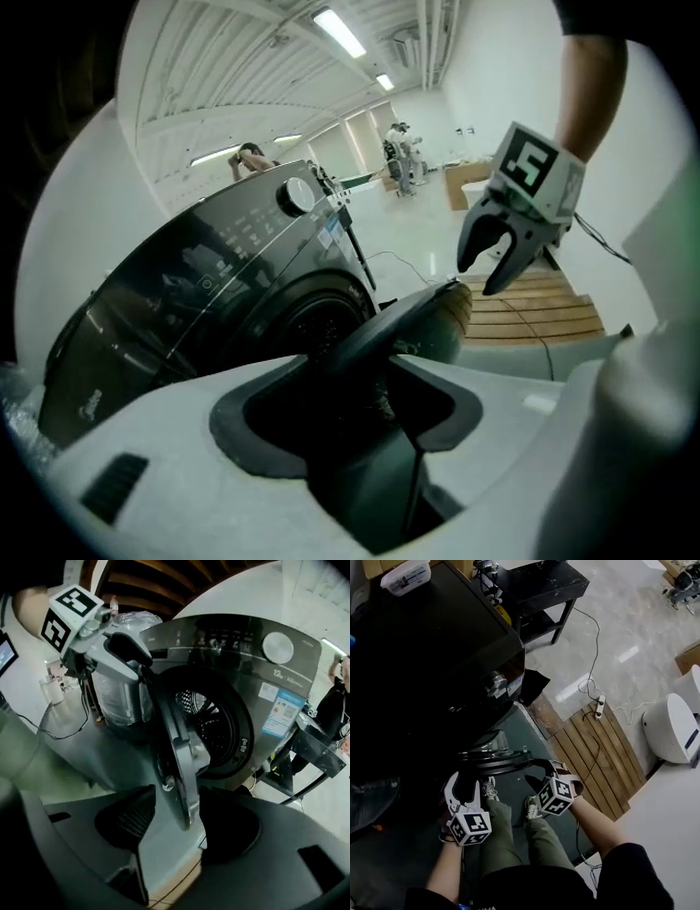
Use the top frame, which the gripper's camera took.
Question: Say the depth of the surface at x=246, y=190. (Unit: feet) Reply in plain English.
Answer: That's 0.6 ft.

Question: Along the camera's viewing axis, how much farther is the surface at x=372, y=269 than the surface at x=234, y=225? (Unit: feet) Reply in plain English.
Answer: The surface at x=372, y=269 is 5.6 ft farther back.

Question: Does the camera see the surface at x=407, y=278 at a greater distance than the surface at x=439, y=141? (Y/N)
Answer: N

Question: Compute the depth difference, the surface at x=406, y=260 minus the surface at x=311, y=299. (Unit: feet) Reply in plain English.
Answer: Looks like 4.8 ft.

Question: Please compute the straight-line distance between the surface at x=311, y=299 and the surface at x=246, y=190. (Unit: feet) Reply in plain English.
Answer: Straight line: 0.7 ft.

